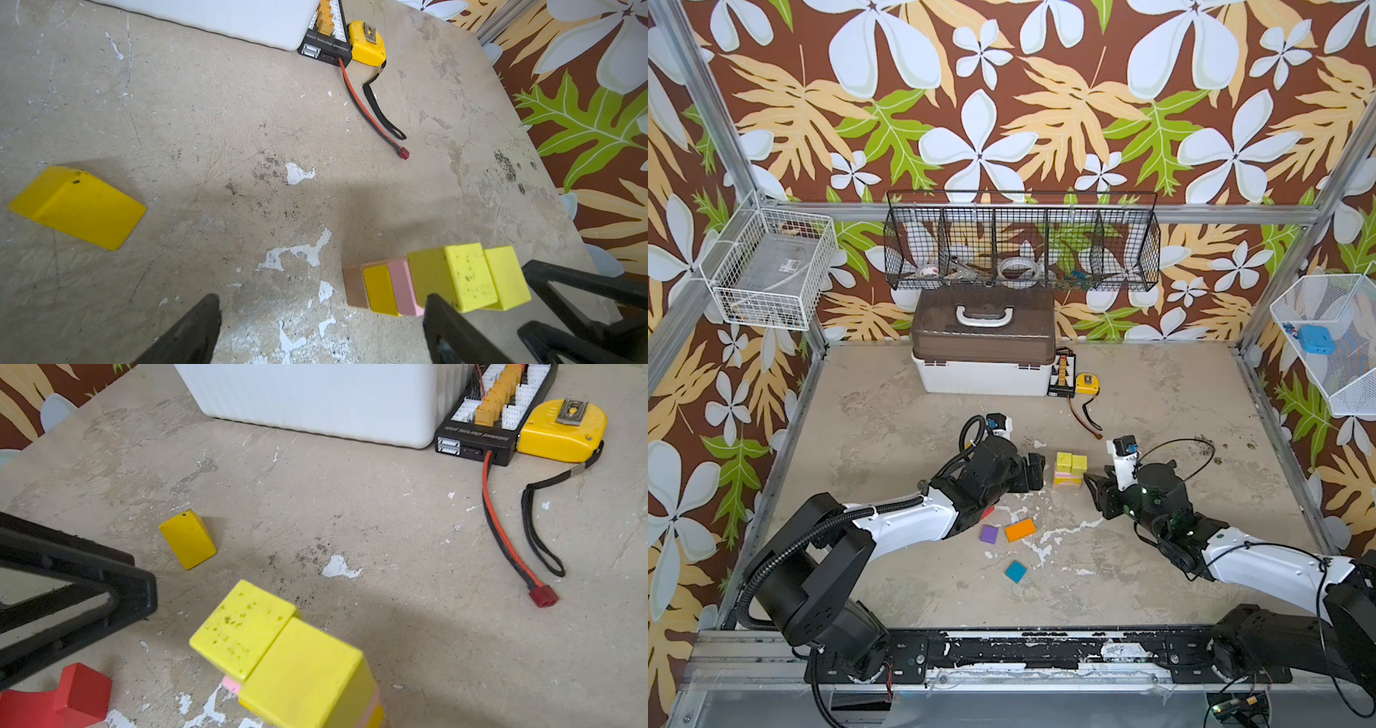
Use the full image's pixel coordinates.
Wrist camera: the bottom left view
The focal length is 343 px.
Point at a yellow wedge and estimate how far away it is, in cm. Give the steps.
Pixel: (189, 539)
Endpoints: (171, 549), (207, 528)
Size in pixels = sqrt((207 - 171)**2 + (549 - 528)**2) = 42 px
True size ~ 3.4 cm
Distance = focal length * true size / size in pixels = 343 * 3.4 / 42 = 27.8 cm
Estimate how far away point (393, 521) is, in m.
0.282
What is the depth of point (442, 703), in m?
0.197
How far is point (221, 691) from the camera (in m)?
0.227
